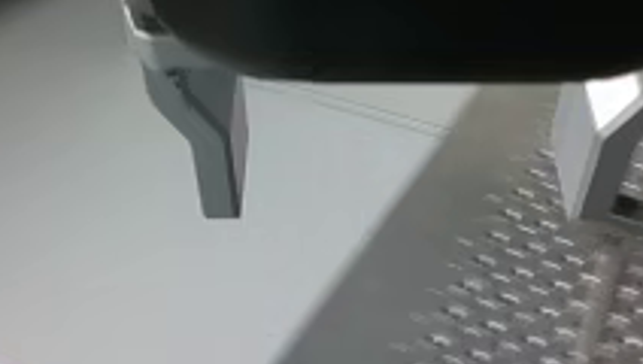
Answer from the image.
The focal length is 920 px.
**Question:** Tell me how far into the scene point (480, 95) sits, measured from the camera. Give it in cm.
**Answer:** 59.7 cm

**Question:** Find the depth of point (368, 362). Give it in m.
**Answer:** 0.434 m

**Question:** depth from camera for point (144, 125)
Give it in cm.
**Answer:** 174.7 cm

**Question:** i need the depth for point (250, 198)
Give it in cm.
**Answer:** 158.3 cm

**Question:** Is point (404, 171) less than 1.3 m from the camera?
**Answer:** No

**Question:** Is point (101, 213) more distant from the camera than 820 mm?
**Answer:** Yes

